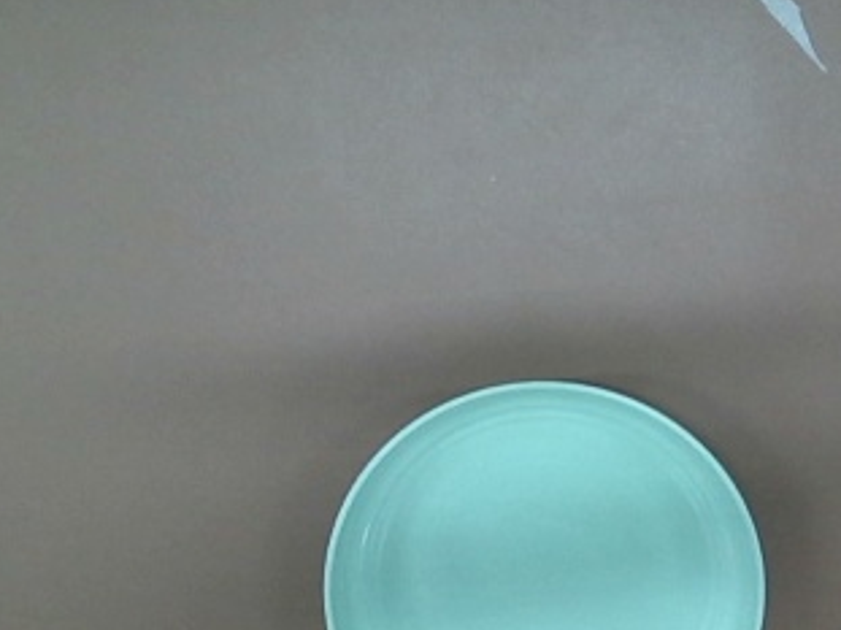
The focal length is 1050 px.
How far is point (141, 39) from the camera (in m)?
0.451
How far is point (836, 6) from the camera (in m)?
0.449
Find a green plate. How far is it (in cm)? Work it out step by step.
Position in the image: (547, 582)
Opposite edges: (325, 589), (763, 589)
Apparent size = 763 - 325 = 438 px
Real size ≈ 19.9 cm
Distance from the camera = focal length × real size / apparent size = 1050 × 19.9 / 438 = 47.7 cm
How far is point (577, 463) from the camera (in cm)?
48.2
